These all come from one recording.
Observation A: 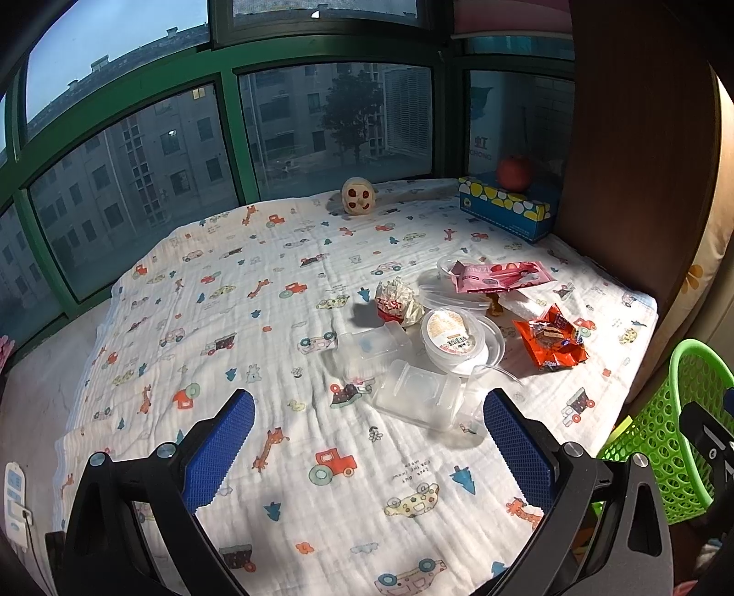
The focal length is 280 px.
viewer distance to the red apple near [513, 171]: 46.6 centimeters.
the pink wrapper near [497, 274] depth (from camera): 33.4 centimeters.
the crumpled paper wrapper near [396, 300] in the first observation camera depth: 32.9 centimeters.
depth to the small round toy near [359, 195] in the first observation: 59.4 centimeters.
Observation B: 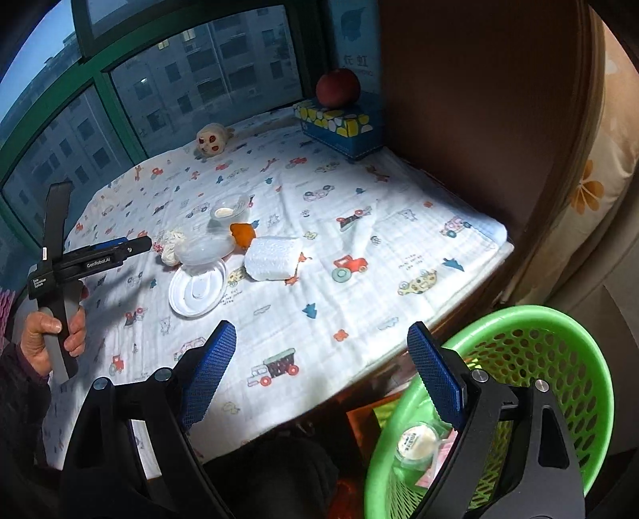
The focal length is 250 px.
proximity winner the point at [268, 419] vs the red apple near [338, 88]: The point at [268, 419].
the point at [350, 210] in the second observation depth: 34.9 centimeters.
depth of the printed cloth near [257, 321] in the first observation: 38.8 centimeters.
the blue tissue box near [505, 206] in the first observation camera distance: 50.5 centimeters.
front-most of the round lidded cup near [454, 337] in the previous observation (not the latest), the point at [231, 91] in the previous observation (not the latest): The round lidded cup near [454, 337] in the previous observation (not the latest).
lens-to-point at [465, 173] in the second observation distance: 29.6 centimeters.
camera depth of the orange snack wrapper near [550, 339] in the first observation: 27.0 centimeters.
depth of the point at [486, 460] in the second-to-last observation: 21.3 centimeters.
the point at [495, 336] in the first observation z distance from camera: 31.1 centimeters.
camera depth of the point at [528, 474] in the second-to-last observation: 6.7 centimeters.
